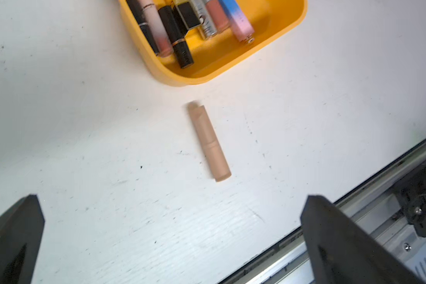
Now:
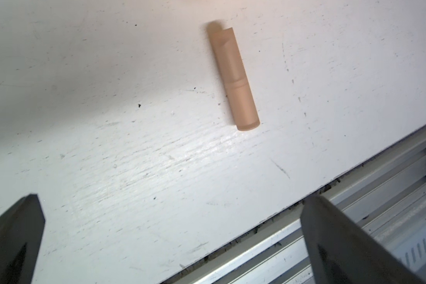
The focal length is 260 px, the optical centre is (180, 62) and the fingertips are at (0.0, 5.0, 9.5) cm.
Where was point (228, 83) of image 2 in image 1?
[204, 145]
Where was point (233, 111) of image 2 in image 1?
[211, 167]
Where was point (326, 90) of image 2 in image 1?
[285, 147]
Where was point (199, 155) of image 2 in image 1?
[188, 204]
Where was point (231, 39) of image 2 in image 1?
[204, 113]
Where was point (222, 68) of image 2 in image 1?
[200, 134]
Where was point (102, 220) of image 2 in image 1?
[116, 261]
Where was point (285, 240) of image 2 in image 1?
[269, 281]
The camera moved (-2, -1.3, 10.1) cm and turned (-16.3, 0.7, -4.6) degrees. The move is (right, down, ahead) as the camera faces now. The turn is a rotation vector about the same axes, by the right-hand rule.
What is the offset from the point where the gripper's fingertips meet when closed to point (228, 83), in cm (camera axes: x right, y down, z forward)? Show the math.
Match in image 1: (204, 145)
Lens distortion: small
With the camera's turn undone = (204, 145) rotated by (16.3, -0.7, 4.6) degrees = (196, 70)
Disparity in x = 196 − 228 = -32 px
Pixels from centre = 196 − 180 = 16 px
Depth = (focal length × move right − pixels from centre × move ahead) ÷ disparity = (260 × (-2) − 16 × 10.1) ÷ (-32) = (-520 − 161.6) ÷ (-32) = -681.6 ÷ (-32) = 21.3 cm
Right of the camera = (x − centre x) × depth ÷ focal length = (228 − 180) × 21.3 ÷ 260 = 3.9 cm
Down from the camera = (y − centre y) × depth ÷ focal length = (83 − 62) × 21.3 ÷ 260 = 1.7 cm
Offset = (right, down, depth) − fingertips = (3.9, 1.7, 21.3) − (0.0, 5.0, 9.5) = (3.9, -3.3, 11.8) cm
Would the fingertips close on that exact spot? no
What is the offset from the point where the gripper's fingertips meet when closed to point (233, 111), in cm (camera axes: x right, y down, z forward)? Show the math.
Match in image 1: (211, 167)
Lens distortion: small
With the camera's turn undone = (211, 167) rotated by (16.3, -0.7, 4.6) degrees = (201, 90)
Disparity in x = 201 − 233 = -32 px
Pixels from centre = 201 − 180 = 21 px
Depth = (focal length × move right − pixels from centre × move ahead) ÷ disparity = (260 × (-2) − 21 × 10.1) ÷ (-32) = (-520 − 212.1) ÷ (-32) = -732.1 ÷ (-32) = 22.9 cm
Right of the camera ≈ 4.6 cm
Down from the camera ≈ 4.1 cm
Offset = (right, down, depth) − fingertips = (4.6, 4.1, 22.9) − (0.0, 5.0, 9.5) = (4.6, -0.9, 13.4) cm
Would the fingertips close on that exact spot? no
